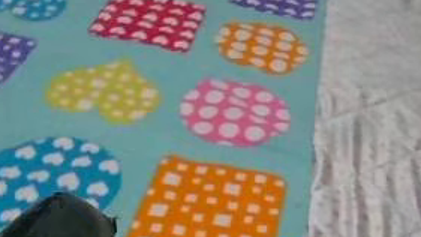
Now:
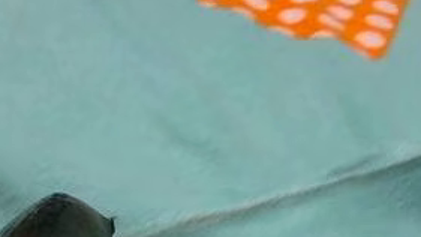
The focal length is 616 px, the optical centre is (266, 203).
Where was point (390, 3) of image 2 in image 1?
out of view
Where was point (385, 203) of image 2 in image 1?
out of view
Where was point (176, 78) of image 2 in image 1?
out of view
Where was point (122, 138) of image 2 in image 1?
out of view
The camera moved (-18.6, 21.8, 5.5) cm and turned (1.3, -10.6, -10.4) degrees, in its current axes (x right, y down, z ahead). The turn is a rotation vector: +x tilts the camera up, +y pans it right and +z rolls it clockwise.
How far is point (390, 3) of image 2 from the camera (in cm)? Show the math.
In image 1: out of view, so can't triangulate
Estimated depth ≈ 45.5 cm
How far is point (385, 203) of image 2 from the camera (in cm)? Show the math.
In image 1: out of view, so can't triangulate
Estimated depth ≈ 25.1 cm
